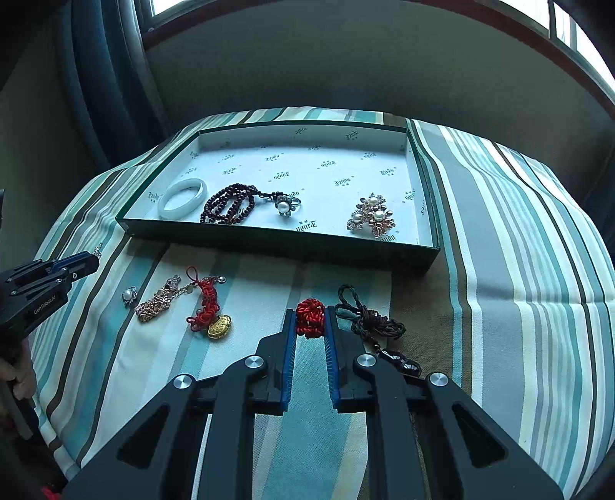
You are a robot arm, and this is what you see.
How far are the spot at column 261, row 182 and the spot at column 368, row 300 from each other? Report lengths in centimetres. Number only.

18.3

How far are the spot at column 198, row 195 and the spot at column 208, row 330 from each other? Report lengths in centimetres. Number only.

16.1

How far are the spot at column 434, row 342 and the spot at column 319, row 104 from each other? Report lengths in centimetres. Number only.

75.7

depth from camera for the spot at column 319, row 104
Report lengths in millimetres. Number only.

647

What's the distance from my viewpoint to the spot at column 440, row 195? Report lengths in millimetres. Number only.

232

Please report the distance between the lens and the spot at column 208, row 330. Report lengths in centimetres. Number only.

15.8

